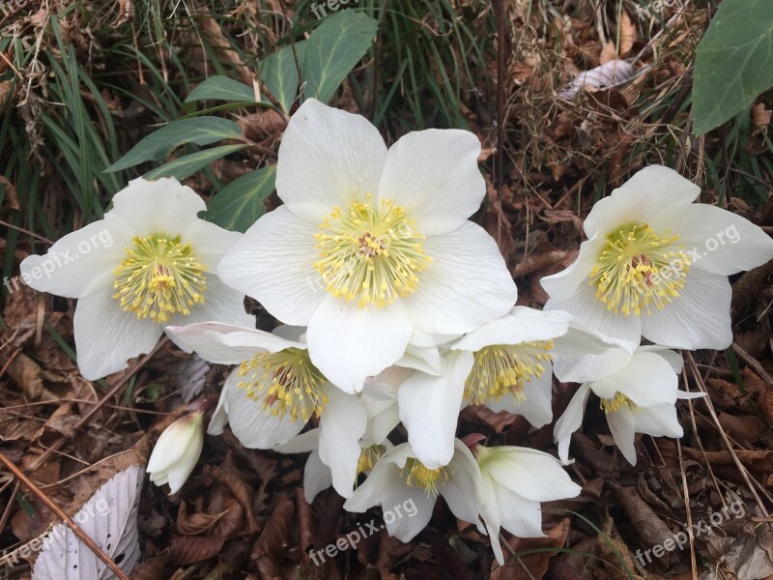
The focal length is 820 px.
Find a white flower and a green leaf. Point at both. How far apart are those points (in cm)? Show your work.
White flower: pixel (372, 242), depth ≈ 23.5 cm
Green leaf: pixel (178, 138), depth ≈ 25.6 cm
Gap across the image ≈ 7.0 cm
Depth gap = 25.6 − 23.5 = 2.1 cm
Total distance = √(gap across the image² + depth gap²) = √(7.0² + 2.1²) = 7.3 cm
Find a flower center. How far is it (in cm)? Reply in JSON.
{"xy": [370, 253], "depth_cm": 23.4}
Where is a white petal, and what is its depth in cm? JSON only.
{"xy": [328, 160], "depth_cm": 22.4}
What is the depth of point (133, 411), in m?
0.294
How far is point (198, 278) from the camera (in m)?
0.253
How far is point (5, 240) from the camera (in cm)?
31.2
